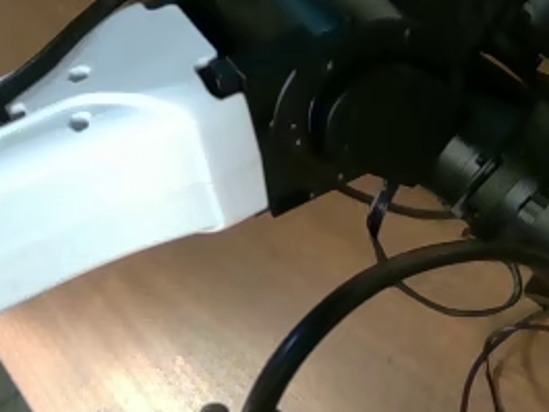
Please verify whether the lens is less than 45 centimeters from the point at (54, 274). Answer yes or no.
yes
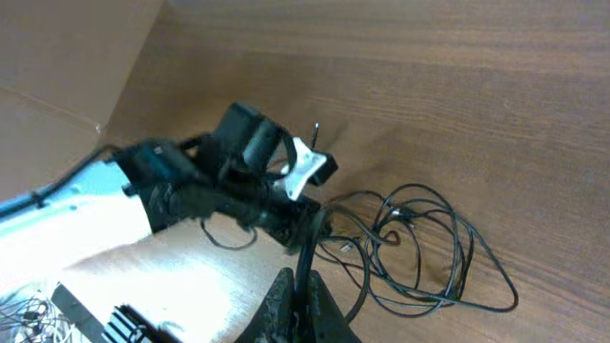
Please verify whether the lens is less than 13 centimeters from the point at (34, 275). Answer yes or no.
no
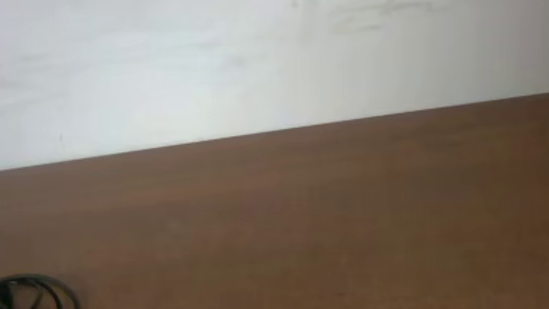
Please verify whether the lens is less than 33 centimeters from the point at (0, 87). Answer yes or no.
no
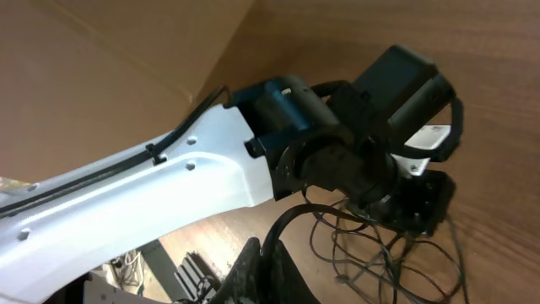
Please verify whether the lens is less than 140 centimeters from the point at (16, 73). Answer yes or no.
yes
